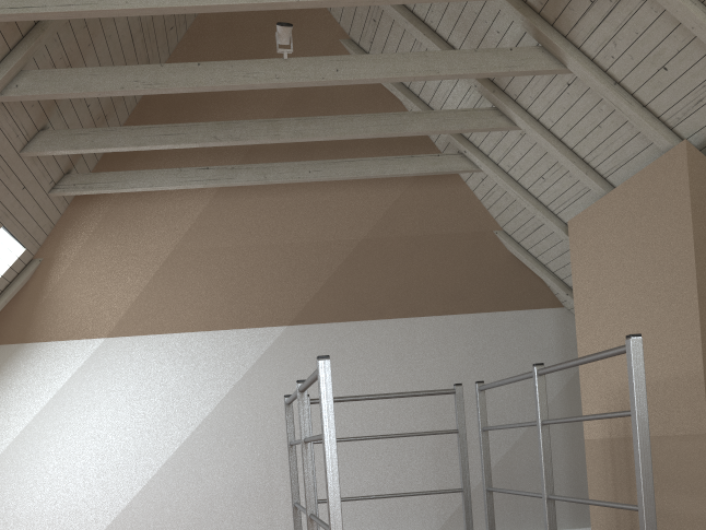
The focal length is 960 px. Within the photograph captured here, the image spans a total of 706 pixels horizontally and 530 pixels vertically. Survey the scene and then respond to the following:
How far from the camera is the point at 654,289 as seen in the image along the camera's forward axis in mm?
3678

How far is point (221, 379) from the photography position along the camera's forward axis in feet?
17.4

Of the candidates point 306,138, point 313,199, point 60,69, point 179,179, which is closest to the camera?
point 60,69

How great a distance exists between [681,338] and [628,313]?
45 centimetres

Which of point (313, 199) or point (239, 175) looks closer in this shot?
point (239, 175)

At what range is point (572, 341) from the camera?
5.58 m

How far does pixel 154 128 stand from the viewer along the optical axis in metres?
4.05

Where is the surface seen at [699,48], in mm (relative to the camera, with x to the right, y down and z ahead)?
(1050, -639, 3165)

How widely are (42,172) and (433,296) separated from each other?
2225mm

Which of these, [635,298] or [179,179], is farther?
[179,179]

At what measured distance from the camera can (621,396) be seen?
397 centimetres

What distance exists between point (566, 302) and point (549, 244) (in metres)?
0.59

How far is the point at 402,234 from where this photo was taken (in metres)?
5.26

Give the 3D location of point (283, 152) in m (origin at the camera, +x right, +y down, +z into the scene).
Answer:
(-0.35, -0.55, 4.97)

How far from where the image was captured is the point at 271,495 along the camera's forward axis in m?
5.20

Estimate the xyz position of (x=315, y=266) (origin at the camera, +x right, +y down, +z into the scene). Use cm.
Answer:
(-20, 1, 527)

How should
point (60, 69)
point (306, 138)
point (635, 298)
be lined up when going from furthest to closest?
point (306, 138) → point (635, 298) → point (60, 69)

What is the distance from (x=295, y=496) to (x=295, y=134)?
58.6 inches

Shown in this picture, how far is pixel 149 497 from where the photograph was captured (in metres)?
5.12

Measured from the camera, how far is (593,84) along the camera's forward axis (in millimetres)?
3623

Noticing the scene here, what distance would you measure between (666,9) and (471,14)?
0.98 metres

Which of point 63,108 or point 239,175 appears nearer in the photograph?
point 63,108

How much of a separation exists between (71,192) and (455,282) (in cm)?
212
